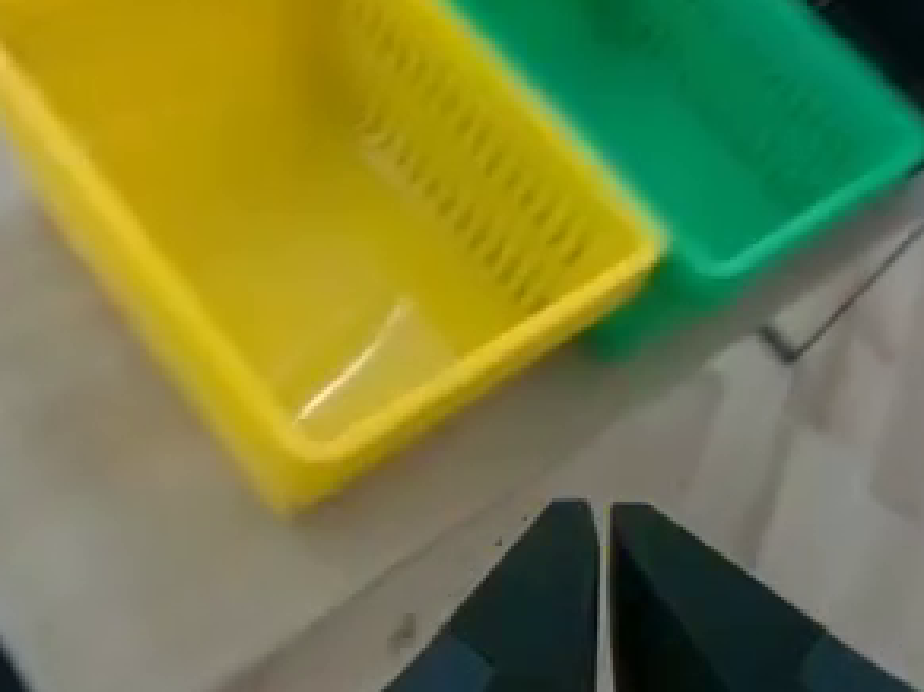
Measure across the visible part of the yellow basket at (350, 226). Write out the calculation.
Actual span ≈ 11.4 cm
Edges: (100, 276), (446, 8)
Span in pixels = sqrt((446 - 100)^2 + (276 - 8)^2) = 438 px
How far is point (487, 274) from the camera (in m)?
0.30
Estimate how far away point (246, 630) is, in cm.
25.6
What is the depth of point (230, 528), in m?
0.27
